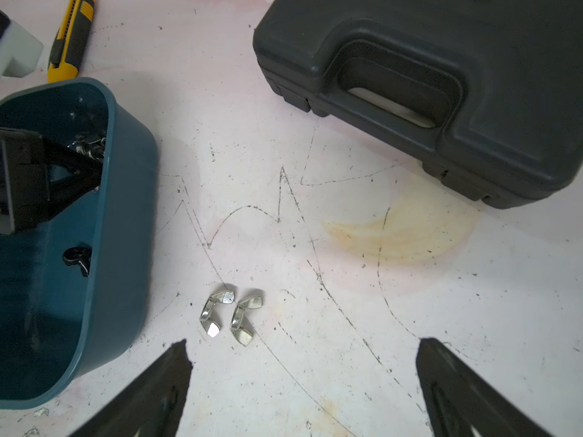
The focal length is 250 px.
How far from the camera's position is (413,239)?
196 millimetres

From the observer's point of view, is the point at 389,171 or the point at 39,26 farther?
the point at 39,26

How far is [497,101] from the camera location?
0.449ft

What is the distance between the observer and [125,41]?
0.316m

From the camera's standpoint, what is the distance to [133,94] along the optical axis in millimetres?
297

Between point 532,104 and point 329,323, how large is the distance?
18.9 centimetres

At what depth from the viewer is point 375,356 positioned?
188mm

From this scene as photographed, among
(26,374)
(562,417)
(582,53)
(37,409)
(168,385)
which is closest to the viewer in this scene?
(168,385)

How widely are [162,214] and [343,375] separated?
0.719 feet

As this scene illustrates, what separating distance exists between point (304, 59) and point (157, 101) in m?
0.198

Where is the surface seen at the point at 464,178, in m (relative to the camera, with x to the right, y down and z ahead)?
(0.120, -0.026, 0.163)

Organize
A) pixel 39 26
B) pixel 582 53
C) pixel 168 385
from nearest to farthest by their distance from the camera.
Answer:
pixel 168 385, pixel 582 53, pixel 39 26

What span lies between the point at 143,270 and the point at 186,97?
17.7 centimetres

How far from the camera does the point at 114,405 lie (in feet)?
0.224

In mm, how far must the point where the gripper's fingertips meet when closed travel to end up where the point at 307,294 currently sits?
114

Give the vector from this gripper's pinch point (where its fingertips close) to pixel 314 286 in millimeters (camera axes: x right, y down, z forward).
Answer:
(15, 4, 113)

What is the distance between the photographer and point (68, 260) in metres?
0.258

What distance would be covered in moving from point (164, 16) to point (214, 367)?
377 millimetres

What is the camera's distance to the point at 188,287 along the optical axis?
23.6 centimetres

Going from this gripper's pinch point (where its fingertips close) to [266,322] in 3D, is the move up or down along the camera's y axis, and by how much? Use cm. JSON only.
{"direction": "down", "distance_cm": 3.4}

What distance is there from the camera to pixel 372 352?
7.45 inches

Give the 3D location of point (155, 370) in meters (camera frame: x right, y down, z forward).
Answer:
(-0.043, 0.045, 0.080)

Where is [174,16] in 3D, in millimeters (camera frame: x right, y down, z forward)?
(-143, -233, 304)

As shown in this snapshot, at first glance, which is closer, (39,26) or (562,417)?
(562,417)

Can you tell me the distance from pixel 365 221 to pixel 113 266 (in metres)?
0.205

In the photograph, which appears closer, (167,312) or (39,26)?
(167,312)

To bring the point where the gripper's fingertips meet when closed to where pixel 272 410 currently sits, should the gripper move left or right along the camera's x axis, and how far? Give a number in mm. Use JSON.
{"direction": "left", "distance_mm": 20}
